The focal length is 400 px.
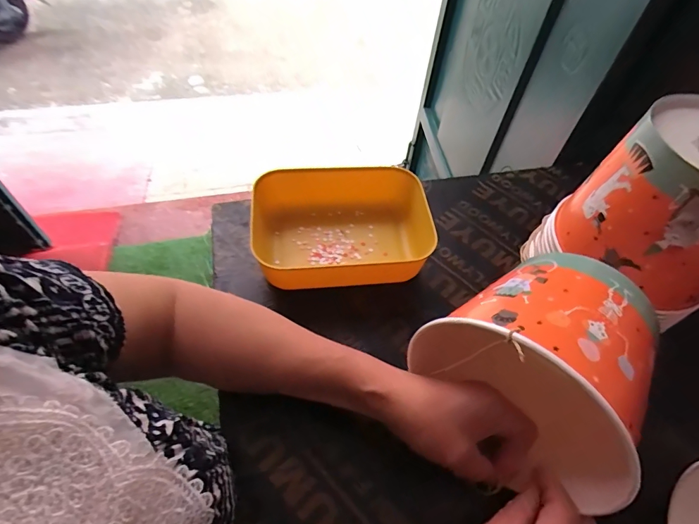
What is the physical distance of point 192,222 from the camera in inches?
61.98

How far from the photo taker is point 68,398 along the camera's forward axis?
0.201m

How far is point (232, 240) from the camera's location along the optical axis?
47.2cm

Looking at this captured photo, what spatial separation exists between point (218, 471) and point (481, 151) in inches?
32.87

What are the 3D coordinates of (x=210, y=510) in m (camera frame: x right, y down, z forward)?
(-0.081, 0.144, 0.233)

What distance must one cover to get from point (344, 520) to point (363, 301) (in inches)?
8.03

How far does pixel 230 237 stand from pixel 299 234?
0.081 m

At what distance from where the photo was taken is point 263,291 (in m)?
0.435

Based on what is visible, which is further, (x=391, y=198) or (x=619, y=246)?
(x=391, y=198)

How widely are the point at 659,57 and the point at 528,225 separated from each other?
0.274m

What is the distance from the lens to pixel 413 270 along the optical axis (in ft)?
1.399

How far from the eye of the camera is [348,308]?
43.7 centimetres

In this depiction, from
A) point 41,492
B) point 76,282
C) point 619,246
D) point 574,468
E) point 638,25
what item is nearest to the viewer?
point 41,492

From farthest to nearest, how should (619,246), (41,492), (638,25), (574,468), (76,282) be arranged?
(638,25) → (619,246) → (574,468) → (76,282) → (41,492)

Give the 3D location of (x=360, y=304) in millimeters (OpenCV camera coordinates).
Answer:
(13, 47, 436)

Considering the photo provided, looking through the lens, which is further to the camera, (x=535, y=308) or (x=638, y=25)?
(x=638, y=25)

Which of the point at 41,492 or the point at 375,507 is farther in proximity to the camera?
the point at 375,507

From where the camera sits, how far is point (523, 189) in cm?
55.2

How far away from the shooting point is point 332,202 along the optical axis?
489 millimetres

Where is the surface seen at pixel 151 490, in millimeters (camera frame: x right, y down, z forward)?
(-101, 118, 207)

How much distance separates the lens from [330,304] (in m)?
0.434

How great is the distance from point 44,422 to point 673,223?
1.401ft

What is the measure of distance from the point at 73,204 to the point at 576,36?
2320 mm
